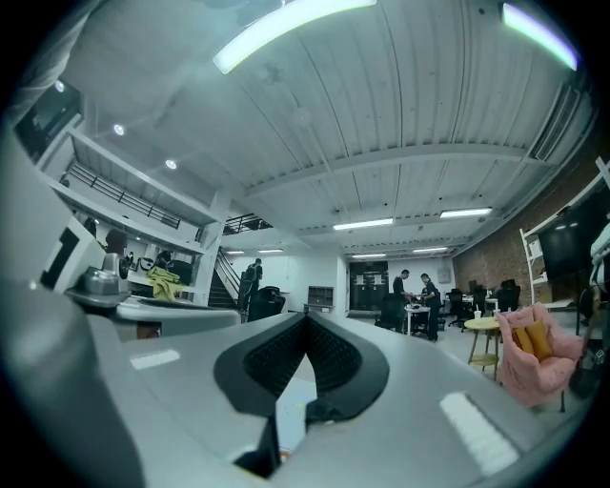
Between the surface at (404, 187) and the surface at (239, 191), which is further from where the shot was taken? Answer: The surface at (239, 191).
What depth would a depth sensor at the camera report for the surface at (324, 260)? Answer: 495 cm.
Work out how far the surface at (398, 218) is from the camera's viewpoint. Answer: 315 cm.
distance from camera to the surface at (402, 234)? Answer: 394 cm.
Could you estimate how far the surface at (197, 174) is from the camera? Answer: 224 cm.
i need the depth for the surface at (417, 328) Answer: 272 cm.
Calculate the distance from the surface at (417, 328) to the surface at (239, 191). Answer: 514 cm.
